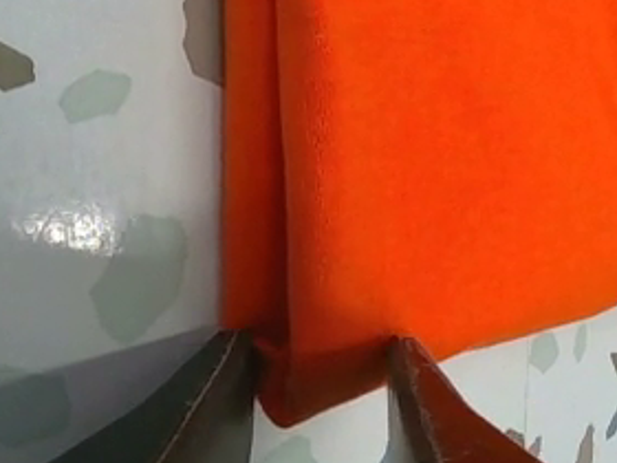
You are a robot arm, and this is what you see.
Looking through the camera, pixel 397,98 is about 15 centimeters away.
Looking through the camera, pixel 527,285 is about 18 centimeters away.
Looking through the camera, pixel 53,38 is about 12 centimeters away.
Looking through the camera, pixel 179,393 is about 11 centimeters away.
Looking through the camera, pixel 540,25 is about 17 centimeters away.
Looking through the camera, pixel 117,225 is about 13 centimeters away.
